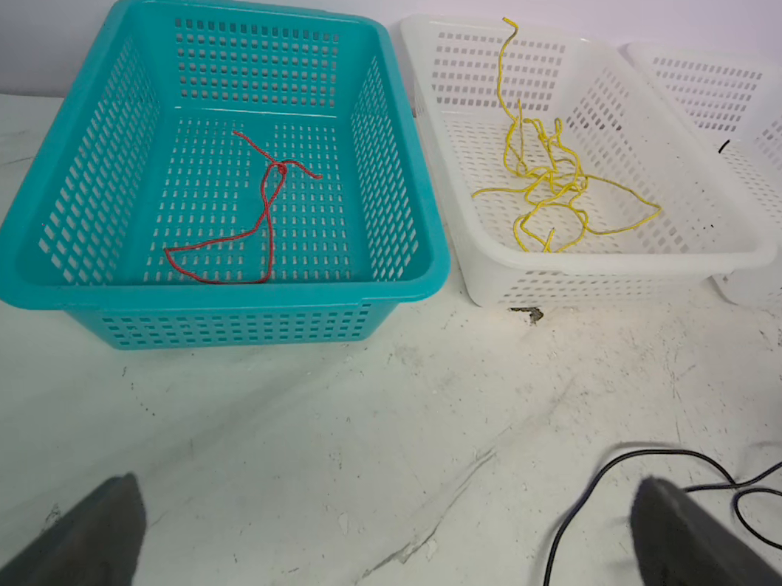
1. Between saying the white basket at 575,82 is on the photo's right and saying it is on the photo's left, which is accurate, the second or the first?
the first
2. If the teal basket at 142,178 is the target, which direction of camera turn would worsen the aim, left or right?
right
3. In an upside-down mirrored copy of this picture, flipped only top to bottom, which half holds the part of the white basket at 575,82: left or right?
right
